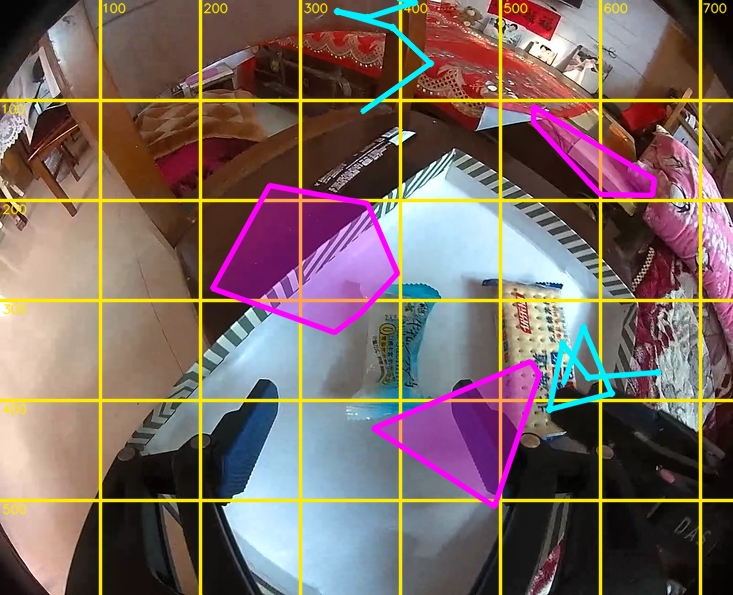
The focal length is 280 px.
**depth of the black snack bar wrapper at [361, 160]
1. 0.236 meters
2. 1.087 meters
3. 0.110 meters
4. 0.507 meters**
1

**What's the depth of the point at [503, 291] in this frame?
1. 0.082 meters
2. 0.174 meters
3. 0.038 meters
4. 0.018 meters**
2

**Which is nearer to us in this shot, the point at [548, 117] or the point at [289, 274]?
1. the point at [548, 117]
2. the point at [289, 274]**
2

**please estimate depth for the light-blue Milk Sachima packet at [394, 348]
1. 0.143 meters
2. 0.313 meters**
1

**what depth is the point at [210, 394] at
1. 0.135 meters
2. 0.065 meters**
1

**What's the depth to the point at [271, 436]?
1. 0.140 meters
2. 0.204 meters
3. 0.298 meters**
1

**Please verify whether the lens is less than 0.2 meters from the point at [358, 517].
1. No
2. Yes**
2

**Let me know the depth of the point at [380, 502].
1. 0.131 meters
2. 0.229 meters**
1

